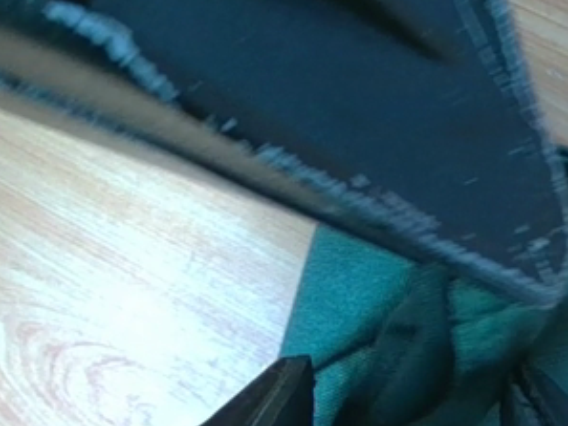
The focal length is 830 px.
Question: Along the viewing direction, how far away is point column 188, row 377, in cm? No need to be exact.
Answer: 20

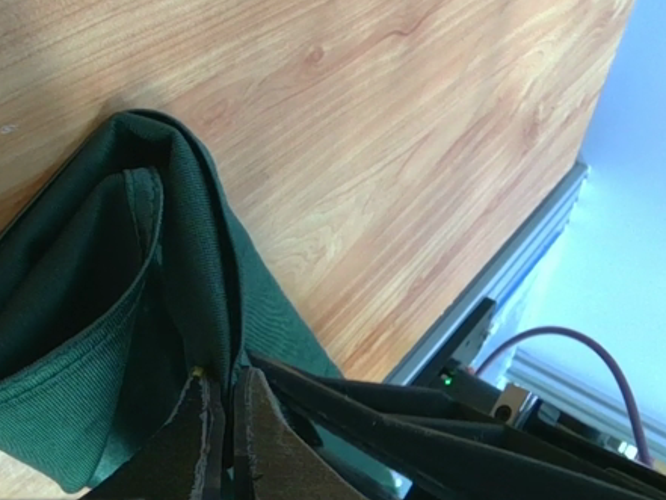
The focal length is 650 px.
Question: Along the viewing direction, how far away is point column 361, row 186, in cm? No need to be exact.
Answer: 28

